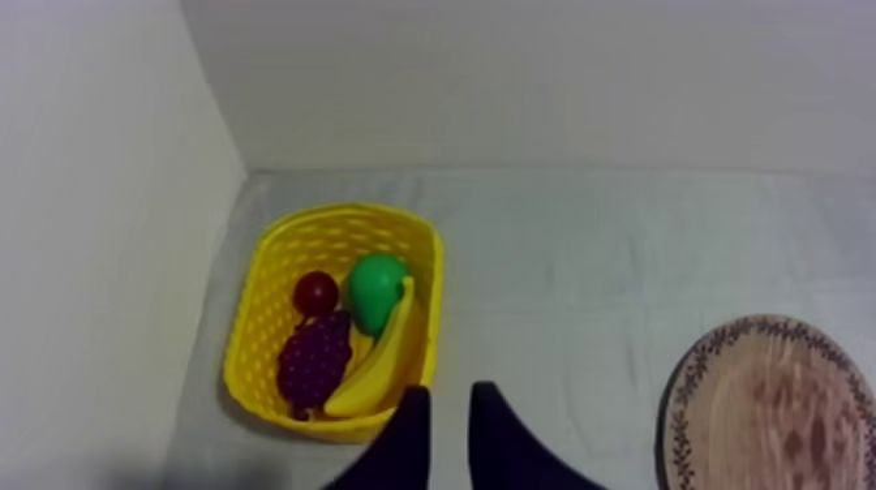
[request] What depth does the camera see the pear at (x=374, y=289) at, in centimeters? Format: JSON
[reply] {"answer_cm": 50.5}
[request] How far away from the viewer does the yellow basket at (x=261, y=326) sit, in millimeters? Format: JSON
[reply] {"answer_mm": 470}
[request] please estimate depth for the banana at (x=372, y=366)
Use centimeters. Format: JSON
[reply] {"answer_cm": 47.2}
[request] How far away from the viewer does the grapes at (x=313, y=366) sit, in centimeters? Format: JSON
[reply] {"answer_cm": 46.9}
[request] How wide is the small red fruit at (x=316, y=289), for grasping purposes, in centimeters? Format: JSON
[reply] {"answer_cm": 4.8}
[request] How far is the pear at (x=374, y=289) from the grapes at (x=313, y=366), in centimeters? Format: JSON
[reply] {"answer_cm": 9.9}
